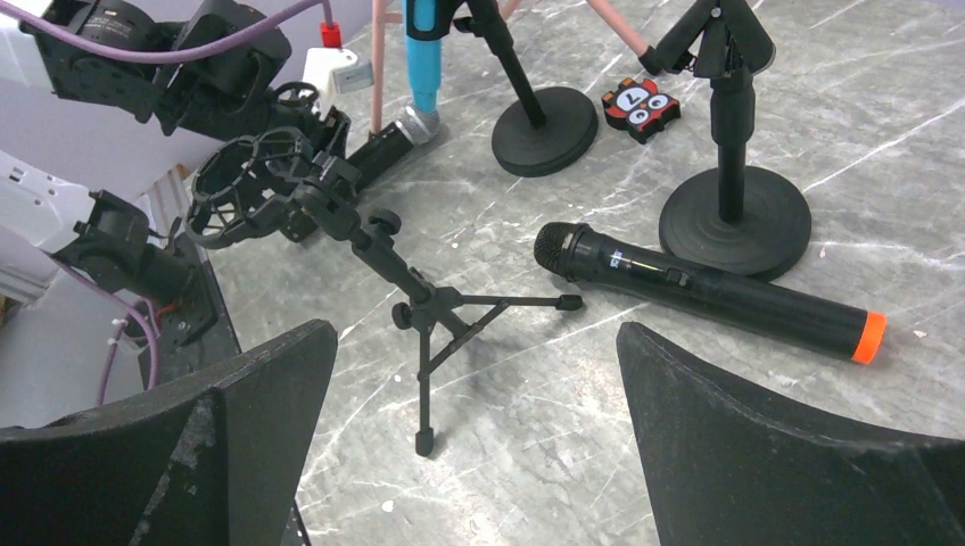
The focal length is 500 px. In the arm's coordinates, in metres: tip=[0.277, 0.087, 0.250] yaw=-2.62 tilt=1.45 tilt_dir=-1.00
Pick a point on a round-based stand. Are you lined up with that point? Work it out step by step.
Round-based stand: at (534, 152)
Where the gripper would land if lowered straight down: (617, 473)
Error right in the picture ≈ -0.041 m
Error up in the picture ≈ 0.305 m
Picture right, in the arm's axes = (cos(yaw), sin(yaw)) = (cos(-2.62), sin(-2.62)) = (-0.867, -0.498)
Picture up, in the arm's axes = (-sin(yaw), cos(yaw)) = (0.498, -0.867)
Move = error right * picture right + error up * picture up = -0.041 * (-0.867, -0.498) + 0.305 * (0.498, -0.867) = (0.187, -0.244) m
New position = tip + move = (0.277, 0.087) + (0.187, -0.244) = (0.464, -0.157) m
Distance to move = sqrt(0.187^2 + (-0.244)^2) = 0.307 m
Lined up (within 0.02 m)? 0.307 >= 0.02, so no
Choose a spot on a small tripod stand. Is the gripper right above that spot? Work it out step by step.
Small tripod stand: at (286, 159)
Where the gripper would land if lowered straight down: (617, 473)
Error right in the picture ≈ -0.146 m
Error up in the picture ≈ 0.158 m
Picture right, in the arm's axes = (cos(yaw), sin(yaw)) = (cos(-2.62), sin(-2.62)) = (-0.867, -0.498)
Picture up, in the arm's axes = (-sin(yaw), cos(yaw)) = (0.498, -0.867)
Move = error right * picture right + error up * picture up = -0.146 * (-0.867, -0.498) + 0.158 * (0.498, -0.867) = (0.205, -0.064) m
New position = tip + move = (0.277, 0.087) + (0.205, -0.064) = (0.482, 0.023) m
Distance to move = sqrt(0.205^2 + (-0.064)^2) = 0.215 m
Lined up (within 0.02 m)? 0.215 >= 0.02, so no
